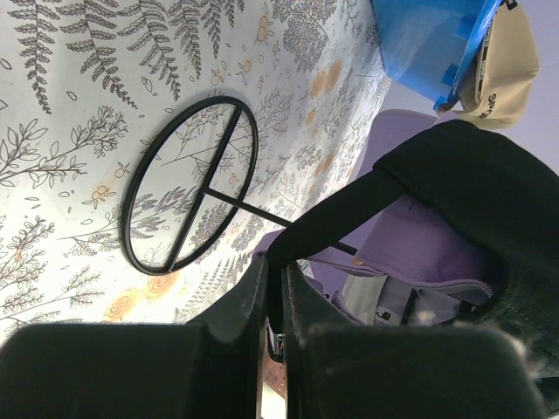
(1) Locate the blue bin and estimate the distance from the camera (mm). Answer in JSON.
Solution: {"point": [424, 44], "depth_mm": 389}
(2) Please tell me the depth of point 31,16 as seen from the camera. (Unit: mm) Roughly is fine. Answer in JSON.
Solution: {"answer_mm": 114}
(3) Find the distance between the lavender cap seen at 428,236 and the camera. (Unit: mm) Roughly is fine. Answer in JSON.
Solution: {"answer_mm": 162}
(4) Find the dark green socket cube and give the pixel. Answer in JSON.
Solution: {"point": null}
